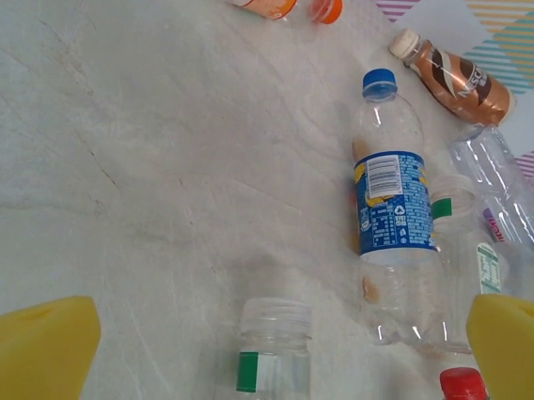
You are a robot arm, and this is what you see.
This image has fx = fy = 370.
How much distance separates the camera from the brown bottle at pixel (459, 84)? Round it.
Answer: 43cm
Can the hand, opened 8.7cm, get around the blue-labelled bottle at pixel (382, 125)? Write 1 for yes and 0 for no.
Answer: 1
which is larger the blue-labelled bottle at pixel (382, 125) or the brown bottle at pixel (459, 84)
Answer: the blue-labelled bottle
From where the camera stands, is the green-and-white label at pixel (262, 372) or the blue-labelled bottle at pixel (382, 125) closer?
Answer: the green-and-white label
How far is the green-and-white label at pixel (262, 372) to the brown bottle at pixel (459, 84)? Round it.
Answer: 38cm
